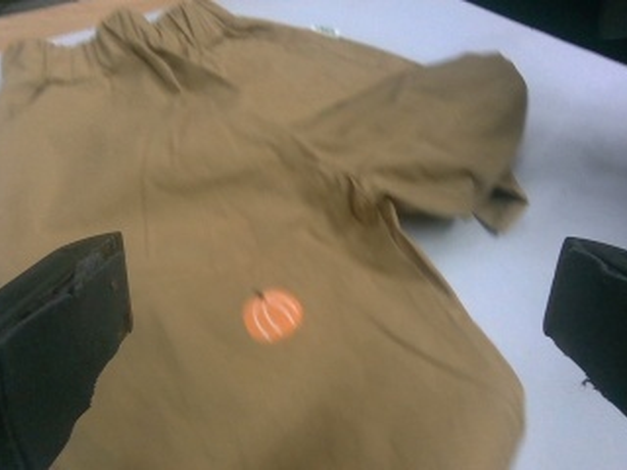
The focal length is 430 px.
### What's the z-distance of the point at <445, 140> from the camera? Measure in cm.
About 23.2cm.

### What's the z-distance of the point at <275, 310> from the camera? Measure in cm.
About 19.5cm.

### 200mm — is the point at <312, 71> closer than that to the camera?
No.

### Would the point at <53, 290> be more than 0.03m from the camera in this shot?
Yes.

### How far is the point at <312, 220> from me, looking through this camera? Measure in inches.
About 9.2in.

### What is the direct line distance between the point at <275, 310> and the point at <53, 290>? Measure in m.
About 0.136m.

